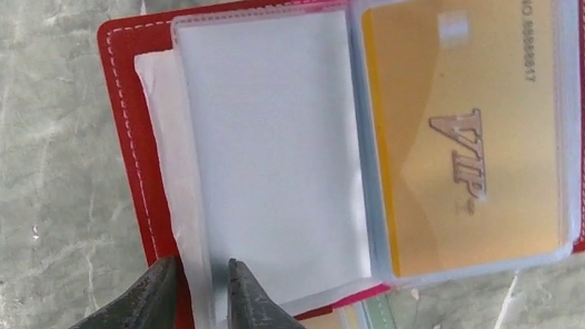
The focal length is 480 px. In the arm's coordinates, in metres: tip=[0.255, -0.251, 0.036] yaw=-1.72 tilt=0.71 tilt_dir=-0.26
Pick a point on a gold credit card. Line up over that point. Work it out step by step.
Gold credit card: pixel (459, 58)
Where the gripper would land: (200, 261)
Error right in the image ~ 0.076 m
Error up in the image ~ 0.064 m
Image right, in the arm's axes = (cos(yaw), sin(yaw)) = (cos(-1.72), sin(-1.72)) = (-0.149, -0.989)
Image up, in the arm's axes = (-sin(yaw), cos(yaw)) = (0.989, -0.149)
Move = error right * image right + error up * image up = 0.076 * (-0.149, -0.989) + 0.064 * (0.989, -0.149) = (0.052, -0.085) m
Goal = tip + move = (0.255, -0.251) + (0.052, -0.085) = (0.307, -0.336) m
Length of the move = sqrt(0.052**2 + (-0.085)**2) = 0.100 m
Already lined up (within 0.02 m)? 0.100 >= 0.02, so no
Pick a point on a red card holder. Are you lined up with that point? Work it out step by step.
Red card holder: pixel (135, 36)
Where the gripper would land: (200, 261)
Error right in the image ~ -0.021 m
Error up in the image ~ 0.071 m
Image right, in the arm's axes = (cos(yaw), sin(yaw)) = (cos(-1.72), sin(-1.72)) = (-0.149, -0.989)
Image up, in the arm's axes = (-sin(yaw), cos(yaw)) = (0.989, -0.149)
Move = error right * image right + error up * image up = -0.021 * (-0.149, -0.989) + 0.071 * (0.989, -0.149) = (0.073, 0.010) m
Goal = tip + move = (0.255, -0.251) + (0.073, 0.010) = (0.328, -0.241) m
Length of the move = sqrt(0.073**2 + 0.010**2) = 0.074 m
Lined up (within 0.02 m)? 0.074 >= 0.02, so no
